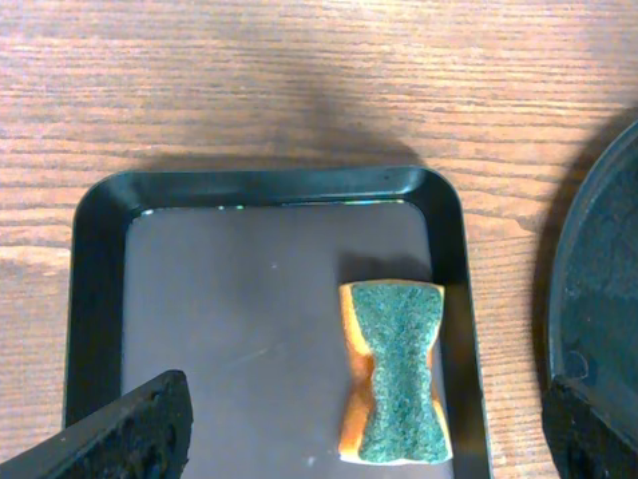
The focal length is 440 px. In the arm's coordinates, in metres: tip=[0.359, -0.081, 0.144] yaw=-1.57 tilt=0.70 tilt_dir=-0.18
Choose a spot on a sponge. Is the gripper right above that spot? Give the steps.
Sponge: pixel (396, 375)
Spot straight below the gripper: (323, 364)
Offset right in the image ≈ 0.034 m
Offset up in the image ≈ -0.004 m
Image right, in the arm's axes = (cos(yaw), sin(yaw)) = (cos(-1.57), sin(-1.57)) = (0.001, -1.000)
Image up, in the arm's axes = (-sin(yaw), cos(yaw)) = (1.000, 0.001)
Move = offset right × image right + offset up × image up = 0.034 × (0.001, -1.000) + (-0.004) × (1.000, 0.001) = (-0.004, -0.034) m
Goal = tip + move = (0.359, -0.081) + (-0.004, -0.034) = (0.355, -0.115) m
Distance to move = √((-0.004)² + (-0.034)²) = 0.034 m
Lined up (within 0.02 m)? 0.034 ≥ 0.02, so no
